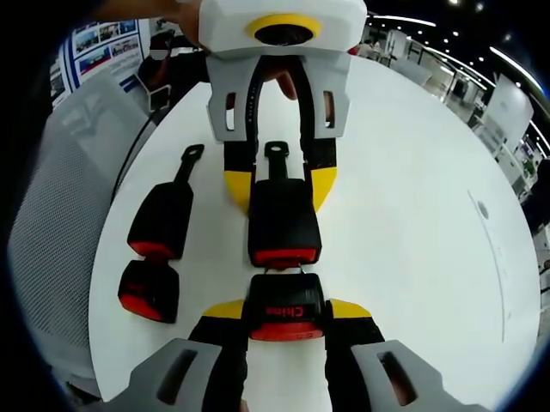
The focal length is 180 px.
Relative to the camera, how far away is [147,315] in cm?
9.7

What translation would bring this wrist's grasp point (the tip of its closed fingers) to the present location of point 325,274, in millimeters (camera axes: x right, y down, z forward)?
(33, -10, 16)

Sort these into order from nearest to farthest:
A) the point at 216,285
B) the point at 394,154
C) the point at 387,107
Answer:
the point at 216,285 < the point at 394,154 < the point at 387,107

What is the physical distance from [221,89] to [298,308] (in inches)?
5.87

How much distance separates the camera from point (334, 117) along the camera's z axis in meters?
0.118

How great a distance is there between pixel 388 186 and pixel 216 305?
8.48 inches

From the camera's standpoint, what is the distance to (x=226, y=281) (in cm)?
13.6

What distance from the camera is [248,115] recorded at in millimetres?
112

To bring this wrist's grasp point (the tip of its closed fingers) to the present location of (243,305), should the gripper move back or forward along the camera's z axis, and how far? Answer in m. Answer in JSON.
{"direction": "back", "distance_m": 0.030}

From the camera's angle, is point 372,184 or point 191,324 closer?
point 191,324

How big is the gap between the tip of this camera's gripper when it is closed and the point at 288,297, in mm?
22

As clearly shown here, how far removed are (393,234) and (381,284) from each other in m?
0.055

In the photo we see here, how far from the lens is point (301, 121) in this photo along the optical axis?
0.427 feet

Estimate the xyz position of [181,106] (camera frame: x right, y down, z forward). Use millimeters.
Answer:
(-227, -243, 320)

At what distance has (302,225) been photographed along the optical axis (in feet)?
0.435

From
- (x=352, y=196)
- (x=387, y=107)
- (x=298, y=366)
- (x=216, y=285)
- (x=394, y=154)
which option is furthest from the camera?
(x=387, y=107)

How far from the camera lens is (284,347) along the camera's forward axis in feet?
0.361

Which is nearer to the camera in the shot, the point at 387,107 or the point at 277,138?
the point at 277,138

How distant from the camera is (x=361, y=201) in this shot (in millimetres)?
182

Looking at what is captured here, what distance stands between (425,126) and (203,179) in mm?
512

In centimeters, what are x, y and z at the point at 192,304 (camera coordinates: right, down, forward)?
(-7.3, 7.6, 12.4)

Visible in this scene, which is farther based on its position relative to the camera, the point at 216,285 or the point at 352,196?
the point at 352,196

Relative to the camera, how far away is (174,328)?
11.0 cm

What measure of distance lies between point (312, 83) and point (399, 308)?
19.6 cm

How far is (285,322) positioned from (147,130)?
0.388 m

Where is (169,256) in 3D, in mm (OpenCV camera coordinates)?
(-93, 37, 130)

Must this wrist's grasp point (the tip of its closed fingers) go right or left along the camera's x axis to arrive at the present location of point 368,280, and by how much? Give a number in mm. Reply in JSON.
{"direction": "right", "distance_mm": 72}
